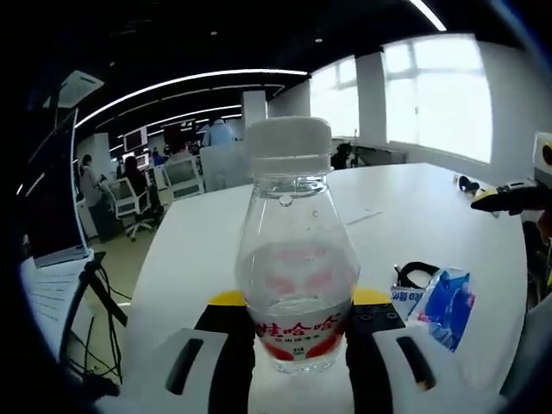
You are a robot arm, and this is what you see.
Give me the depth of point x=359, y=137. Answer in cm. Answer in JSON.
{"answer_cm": 297.1}
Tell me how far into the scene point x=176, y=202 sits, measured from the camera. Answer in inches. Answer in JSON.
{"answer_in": 31.0}
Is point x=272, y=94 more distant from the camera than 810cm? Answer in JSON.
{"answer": false}
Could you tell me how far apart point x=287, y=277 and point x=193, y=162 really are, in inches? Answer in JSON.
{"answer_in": 89.4}
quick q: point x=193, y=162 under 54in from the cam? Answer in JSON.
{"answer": false}
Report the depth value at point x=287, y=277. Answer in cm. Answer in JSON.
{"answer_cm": 6.2}
